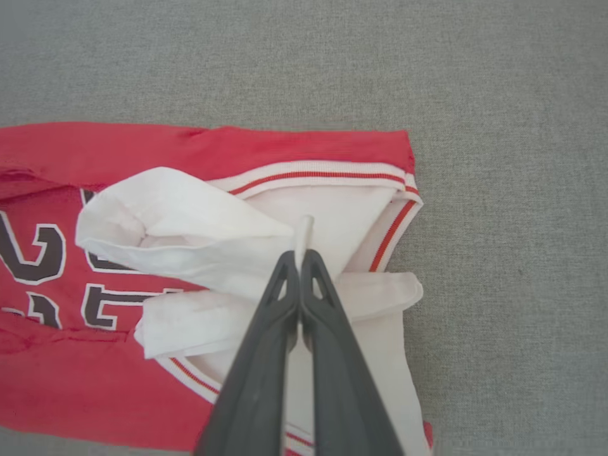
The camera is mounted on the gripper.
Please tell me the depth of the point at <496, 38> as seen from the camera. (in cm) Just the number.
20.2
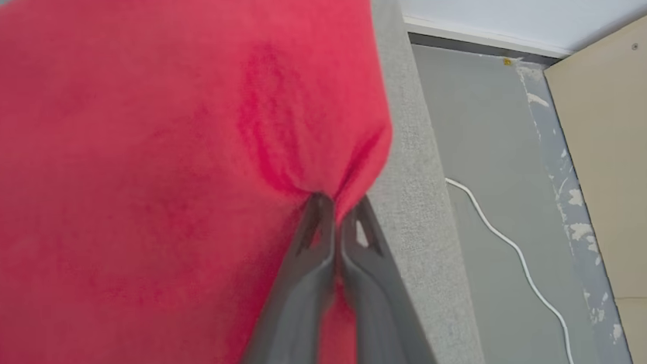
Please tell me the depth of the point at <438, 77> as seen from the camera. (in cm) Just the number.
76.7
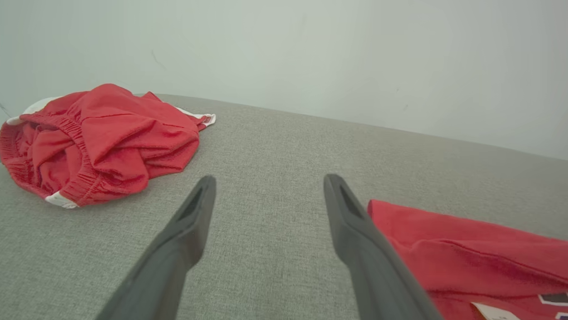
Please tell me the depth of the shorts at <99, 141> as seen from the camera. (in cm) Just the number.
22.2
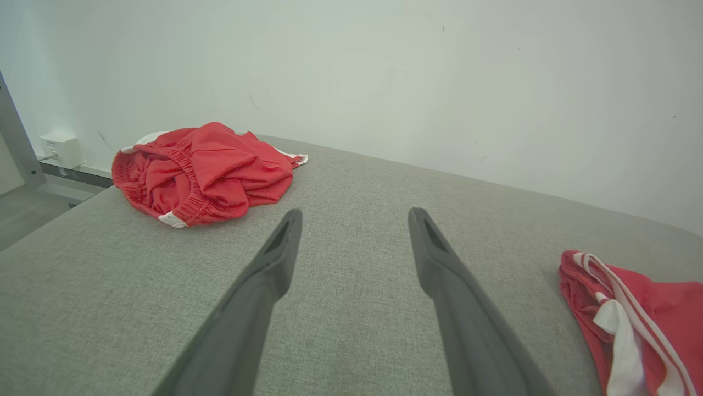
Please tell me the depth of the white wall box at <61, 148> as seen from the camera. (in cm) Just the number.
69.1
